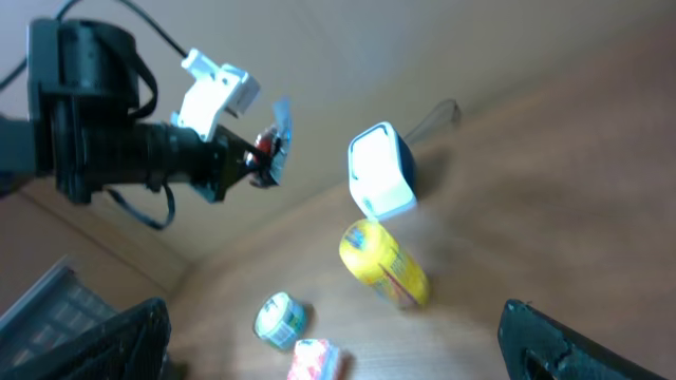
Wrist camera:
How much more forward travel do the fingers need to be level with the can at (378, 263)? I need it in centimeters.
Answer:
Approximately 20.3 cm.
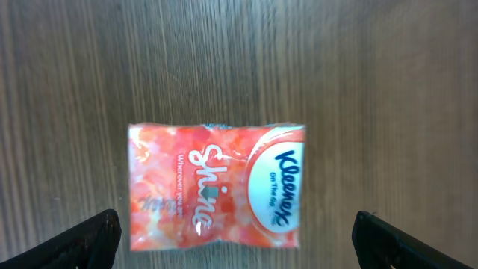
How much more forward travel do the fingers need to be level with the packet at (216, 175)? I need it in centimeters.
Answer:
Approximately 0.7 cm.
